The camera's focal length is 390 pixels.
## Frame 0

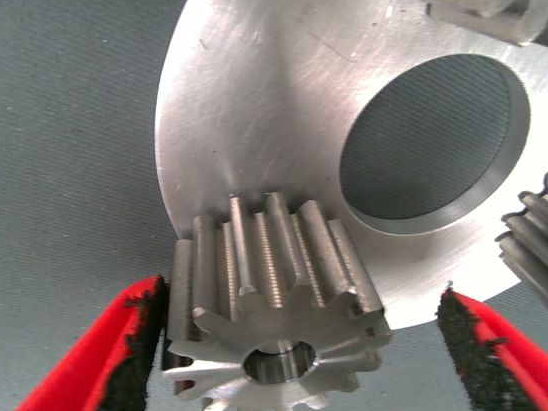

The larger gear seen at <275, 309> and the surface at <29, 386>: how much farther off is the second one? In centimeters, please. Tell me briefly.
Estimated 6.6 cm.
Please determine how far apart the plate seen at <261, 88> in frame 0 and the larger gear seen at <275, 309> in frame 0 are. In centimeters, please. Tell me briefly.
About 4.6 cm.
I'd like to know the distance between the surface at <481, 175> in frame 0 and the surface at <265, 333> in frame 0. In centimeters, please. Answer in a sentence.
The distance is about 8.4 cm.
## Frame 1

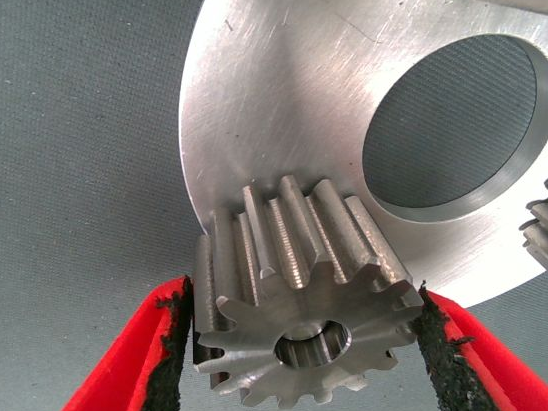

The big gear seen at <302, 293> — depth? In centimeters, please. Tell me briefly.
Maybe 7.5 cm.
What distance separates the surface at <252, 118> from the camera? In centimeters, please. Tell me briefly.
8.9 cm, roughly.
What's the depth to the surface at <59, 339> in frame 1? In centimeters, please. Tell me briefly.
13.1 cm or so.
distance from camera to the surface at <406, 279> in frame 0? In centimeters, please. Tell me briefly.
12.9 cm from the camera.
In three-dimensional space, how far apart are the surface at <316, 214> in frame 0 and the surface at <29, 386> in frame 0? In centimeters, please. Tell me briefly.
Just about 12.7 cm.
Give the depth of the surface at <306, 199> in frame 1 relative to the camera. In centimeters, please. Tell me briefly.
Close to 10.0 cm.
